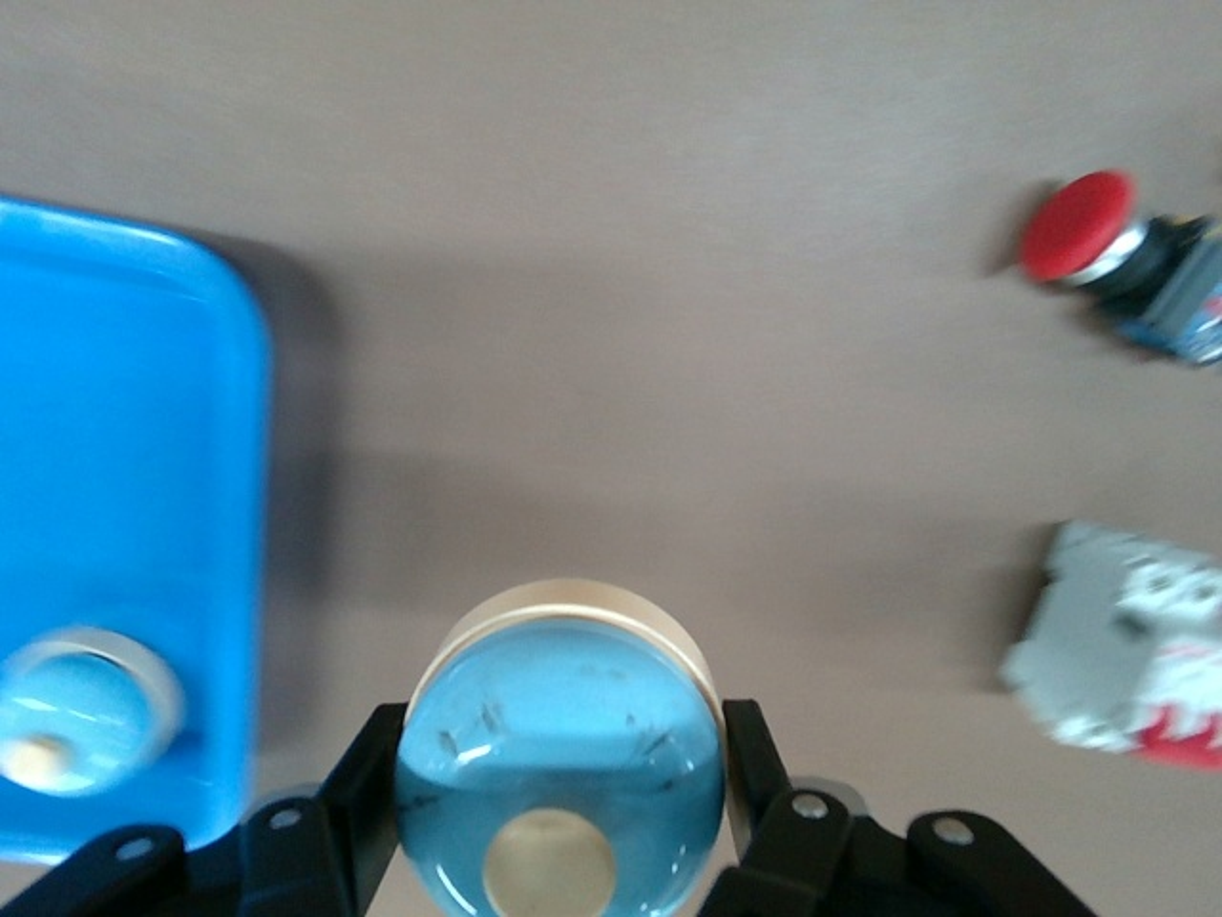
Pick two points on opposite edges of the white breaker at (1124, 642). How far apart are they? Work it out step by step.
Physical span ~ 8.1 cm
Endpoints: (1105, 752), (1143, 537)
Span in pixels = sqrt((1143 - 1105)**2 + (752 - 537)**2) = 218 px
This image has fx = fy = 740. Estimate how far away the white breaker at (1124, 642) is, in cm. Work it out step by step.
Depth = focal length * physical span / span in pixels = 740 * 8.1 / 218 = 27.5 cm
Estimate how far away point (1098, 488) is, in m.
0.29
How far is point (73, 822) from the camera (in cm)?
30.7
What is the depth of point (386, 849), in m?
0.13
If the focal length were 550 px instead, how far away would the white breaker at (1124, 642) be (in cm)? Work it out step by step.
Depth = focal length * physical span / span in pixels = 550 * 8.1 / 218 = 20.4 cm
